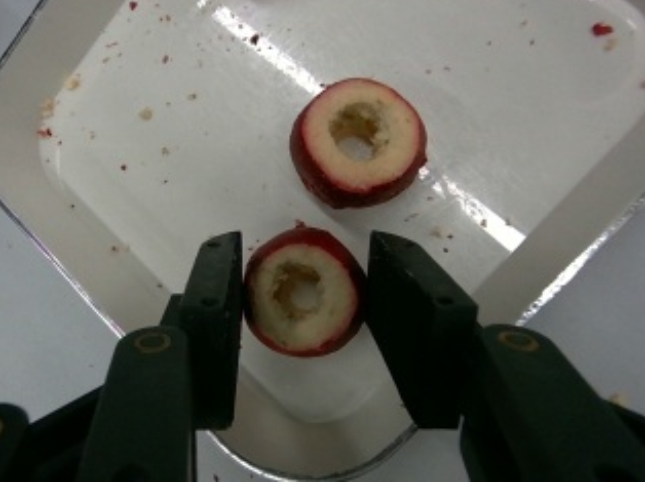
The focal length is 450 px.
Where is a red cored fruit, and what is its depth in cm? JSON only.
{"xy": [358, 136], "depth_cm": 10.4}
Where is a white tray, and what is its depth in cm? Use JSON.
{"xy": [153, 85], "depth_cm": 13.6}
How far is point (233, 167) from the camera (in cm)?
12.8
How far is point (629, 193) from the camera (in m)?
0.090
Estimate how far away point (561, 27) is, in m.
0.107
